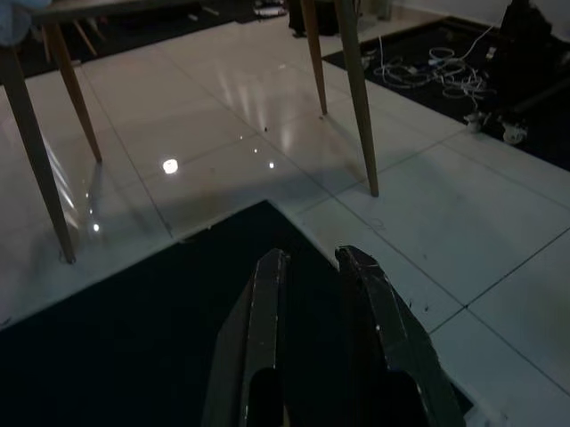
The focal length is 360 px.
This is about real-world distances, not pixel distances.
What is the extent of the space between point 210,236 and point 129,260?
24.6 centimetres

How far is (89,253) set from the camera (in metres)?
1.120

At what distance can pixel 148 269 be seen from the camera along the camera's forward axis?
1.050 metres

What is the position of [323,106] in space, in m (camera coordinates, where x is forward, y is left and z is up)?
(1.593, -0.158, 0.464)

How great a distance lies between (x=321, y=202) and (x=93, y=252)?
733 millimetres

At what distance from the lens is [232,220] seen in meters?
1.173

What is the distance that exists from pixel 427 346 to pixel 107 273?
3.729ft

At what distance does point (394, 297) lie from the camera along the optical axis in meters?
0.081

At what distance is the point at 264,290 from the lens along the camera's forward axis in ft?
0.270

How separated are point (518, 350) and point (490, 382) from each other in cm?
11.2

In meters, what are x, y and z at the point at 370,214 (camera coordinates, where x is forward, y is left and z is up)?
(1.154, -0.264, -0.007)

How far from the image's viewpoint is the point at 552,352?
2.717 ft

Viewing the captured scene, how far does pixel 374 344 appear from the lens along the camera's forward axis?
74 mm

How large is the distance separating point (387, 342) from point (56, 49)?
4.569ft

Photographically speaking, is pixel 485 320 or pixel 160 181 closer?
pixel 485 320

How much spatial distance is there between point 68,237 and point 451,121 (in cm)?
146.2

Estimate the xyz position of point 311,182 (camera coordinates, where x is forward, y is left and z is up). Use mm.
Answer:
(1284, -83, 105)

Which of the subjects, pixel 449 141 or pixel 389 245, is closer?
pixel 389 245

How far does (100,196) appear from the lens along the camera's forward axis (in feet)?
4.310

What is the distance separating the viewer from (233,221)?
1.166 metres

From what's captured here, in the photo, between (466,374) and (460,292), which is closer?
(466,374)

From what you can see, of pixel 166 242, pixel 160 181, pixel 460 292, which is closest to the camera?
pixel 460 292

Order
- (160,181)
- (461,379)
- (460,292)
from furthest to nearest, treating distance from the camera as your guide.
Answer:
(160,181), (460,292), (461,379)
